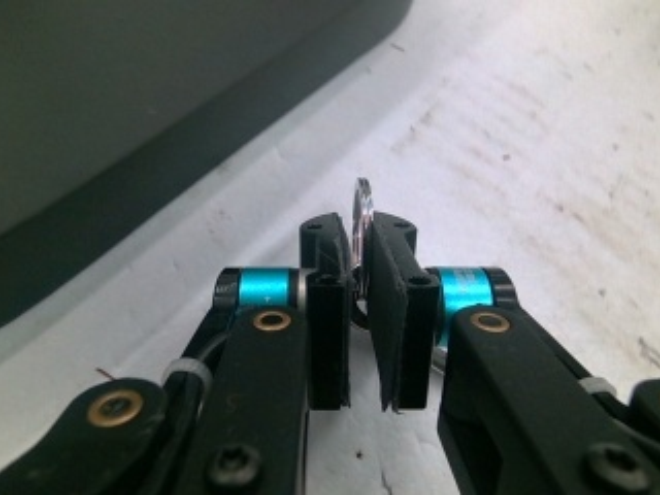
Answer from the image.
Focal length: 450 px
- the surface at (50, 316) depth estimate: 4 in
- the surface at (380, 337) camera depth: 4 in
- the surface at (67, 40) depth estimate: 5 in
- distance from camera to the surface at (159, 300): 4 in
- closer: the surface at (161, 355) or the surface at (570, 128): the surface at (161, 355)
